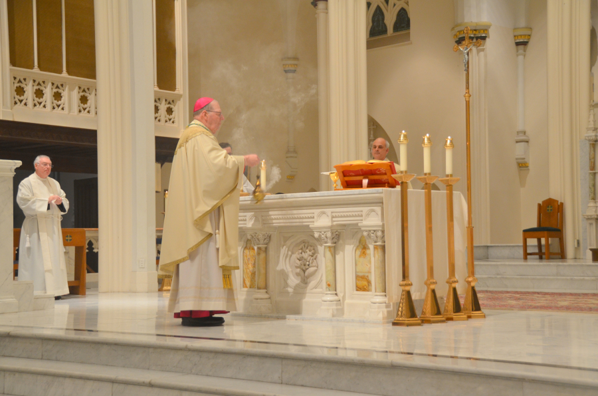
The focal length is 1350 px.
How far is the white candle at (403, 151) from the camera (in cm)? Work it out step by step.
Edge pixels: (403, 130), (403, 173)
Actual size ≈ 30.4 cm
Size in the image = 173 - 130 = 43 px
Distance from the camera = focal length × actual size / size in the image = 1350 × 30.4 / 43 = 954.4 cm
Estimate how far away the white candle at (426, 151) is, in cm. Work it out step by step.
Edge pixels: (426, 133), (426, 175)
Actual size ≈ 29.3 cm
Size in the image = 175 - 133 = 42 px
Distance from the camera = focal length × actual size / size in the image = 1350 × 29.3 / 42 = 941.8 cm
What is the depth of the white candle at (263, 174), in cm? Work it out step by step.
Edge pixels: (263, 159), (263, 191)
Actual size ≈ 25.2 cm
Size in the image = 191 - 159 = 32 px
Distance from the camera = focal length × actual size / size in the image = 1350 × 25.2 / 32 = 1063.1 cm
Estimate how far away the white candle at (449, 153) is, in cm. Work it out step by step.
Edge pixels: (448, 136), (448, 176)
Actual size ≈ 29.4 cm
Size in the image = 176 - 136 = 40 px
Distance from the camera = focal length × actual size / size in the image = 1350 × 29.4 / 40 = 992.2 cm
